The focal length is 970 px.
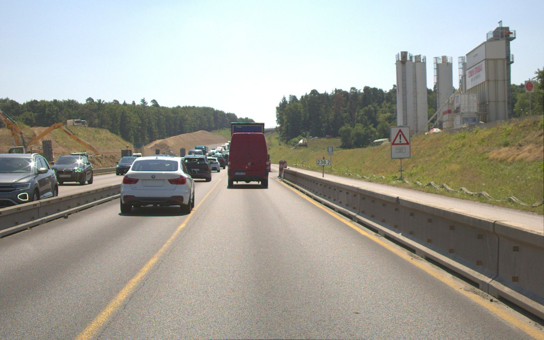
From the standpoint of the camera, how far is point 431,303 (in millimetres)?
10063

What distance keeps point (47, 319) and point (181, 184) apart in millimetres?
15169

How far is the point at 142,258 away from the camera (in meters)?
14.2

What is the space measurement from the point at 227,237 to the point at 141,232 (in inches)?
84.6

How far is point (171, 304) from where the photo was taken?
9921mm

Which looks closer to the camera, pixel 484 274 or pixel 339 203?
pixel 484 274

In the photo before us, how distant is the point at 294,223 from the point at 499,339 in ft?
46.1

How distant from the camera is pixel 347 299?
34.1 feet

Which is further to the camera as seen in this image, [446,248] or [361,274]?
[446,248]

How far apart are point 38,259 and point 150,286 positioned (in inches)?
131

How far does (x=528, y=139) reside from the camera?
5536cm

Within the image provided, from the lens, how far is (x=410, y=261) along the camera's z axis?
14157 millimetres

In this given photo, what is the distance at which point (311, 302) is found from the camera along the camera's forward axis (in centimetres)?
1009

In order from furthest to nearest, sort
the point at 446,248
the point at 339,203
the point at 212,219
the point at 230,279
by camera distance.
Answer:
1. the point at 339,203
2. the point at 212,219
3. the point at 446,248
4. the point at 230,279

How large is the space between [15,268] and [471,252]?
593 cm

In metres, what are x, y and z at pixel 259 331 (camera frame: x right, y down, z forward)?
(-0.09, 1.42, 8.38)

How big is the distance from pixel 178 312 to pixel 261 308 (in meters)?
0.81

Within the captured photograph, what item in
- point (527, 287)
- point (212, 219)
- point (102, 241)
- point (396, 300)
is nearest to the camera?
point (527, 287)

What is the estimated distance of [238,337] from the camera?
26.8ft

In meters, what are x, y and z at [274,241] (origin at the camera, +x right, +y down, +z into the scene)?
(0.08, 1.33, 17.40)

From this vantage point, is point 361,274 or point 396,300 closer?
point 396,300

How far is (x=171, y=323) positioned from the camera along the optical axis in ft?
29.0

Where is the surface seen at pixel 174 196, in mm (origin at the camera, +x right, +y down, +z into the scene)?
(-2349, 737, 23913)
